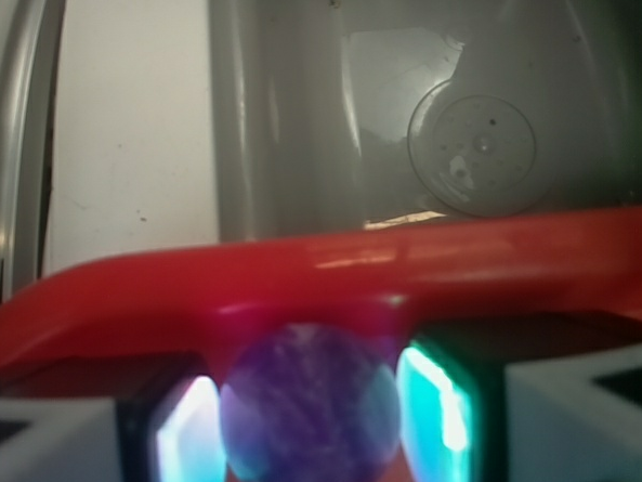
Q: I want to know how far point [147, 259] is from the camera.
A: approx. 60 mm
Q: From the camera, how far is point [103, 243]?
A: approx. 80 mm
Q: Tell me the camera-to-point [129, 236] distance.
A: approx. 80 mm
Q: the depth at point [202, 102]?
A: approx. 85 mm
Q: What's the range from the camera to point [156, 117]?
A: approx. 84 mm
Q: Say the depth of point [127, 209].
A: approx. 81 mm
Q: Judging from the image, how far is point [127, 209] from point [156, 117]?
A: approx. 23 mm
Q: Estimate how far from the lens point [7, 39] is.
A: approx. 84 mm
